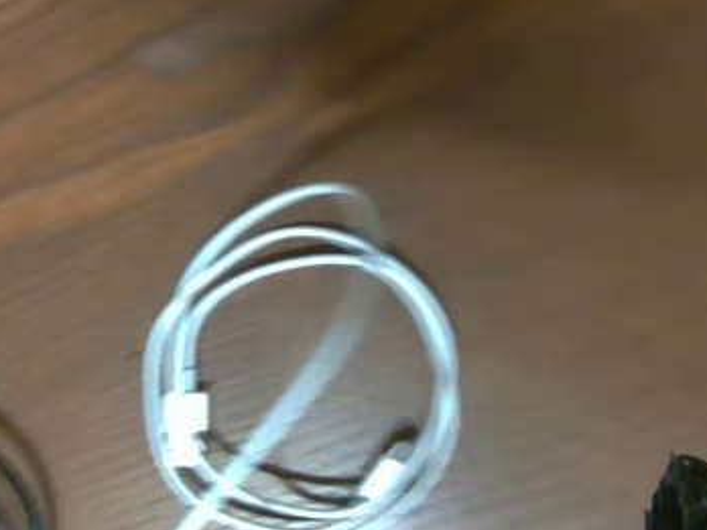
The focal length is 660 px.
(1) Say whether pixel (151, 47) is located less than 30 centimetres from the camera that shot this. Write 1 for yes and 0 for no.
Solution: 1
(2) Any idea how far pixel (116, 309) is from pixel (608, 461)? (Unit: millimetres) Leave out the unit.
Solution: 175
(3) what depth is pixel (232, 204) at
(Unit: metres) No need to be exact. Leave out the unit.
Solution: 0.23
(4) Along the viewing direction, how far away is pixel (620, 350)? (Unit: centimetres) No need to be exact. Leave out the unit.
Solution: 22
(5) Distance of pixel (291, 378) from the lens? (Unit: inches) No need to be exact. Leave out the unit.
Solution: 9
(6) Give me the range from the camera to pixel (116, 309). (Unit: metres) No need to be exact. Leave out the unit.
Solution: 0.23
